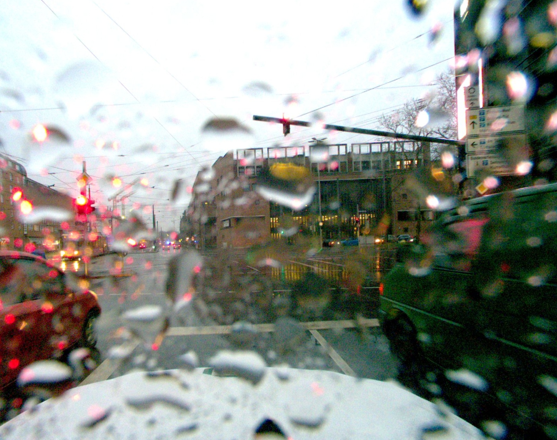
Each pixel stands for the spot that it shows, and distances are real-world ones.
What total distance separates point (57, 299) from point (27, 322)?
2.29ft

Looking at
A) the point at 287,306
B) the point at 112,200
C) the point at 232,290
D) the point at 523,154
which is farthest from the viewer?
the point at 523,154

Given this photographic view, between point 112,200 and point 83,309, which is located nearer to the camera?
point 83,309

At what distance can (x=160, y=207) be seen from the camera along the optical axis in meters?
12.9

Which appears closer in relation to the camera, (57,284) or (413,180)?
(57,284)

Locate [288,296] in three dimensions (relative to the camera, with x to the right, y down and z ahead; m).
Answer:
(0.21, 1.99, 8.91)

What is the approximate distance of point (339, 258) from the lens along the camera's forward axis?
44698mm

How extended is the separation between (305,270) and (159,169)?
34307 mm

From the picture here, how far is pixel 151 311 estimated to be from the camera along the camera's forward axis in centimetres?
689

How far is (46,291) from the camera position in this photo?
12.3 feet

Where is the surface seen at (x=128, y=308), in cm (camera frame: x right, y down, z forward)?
(-339, 195, 707)

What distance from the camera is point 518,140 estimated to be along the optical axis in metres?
15.6

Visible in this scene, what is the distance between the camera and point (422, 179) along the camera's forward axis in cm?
1654

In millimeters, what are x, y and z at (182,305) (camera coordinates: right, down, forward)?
(-2210, 1931, 7374)

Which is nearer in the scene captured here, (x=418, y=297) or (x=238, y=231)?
(x=418, y=297)

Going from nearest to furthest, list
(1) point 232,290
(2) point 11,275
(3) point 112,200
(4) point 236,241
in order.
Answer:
1. (2) point 11,275
2. (1) point 232,290
3. (3) point 112,200
4. (4) point 236,241

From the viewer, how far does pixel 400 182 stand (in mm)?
16830

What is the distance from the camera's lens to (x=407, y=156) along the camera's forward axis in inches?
657

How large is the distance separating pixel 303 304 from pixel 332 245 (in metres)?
37.7

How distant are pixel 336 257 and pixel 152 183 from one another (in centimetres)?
3484

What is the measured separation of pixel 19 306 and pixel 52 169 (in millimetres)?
10194

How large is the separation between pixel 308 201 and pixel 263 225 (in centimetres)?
2470

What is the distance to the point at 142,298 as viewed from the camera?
27.0 feet
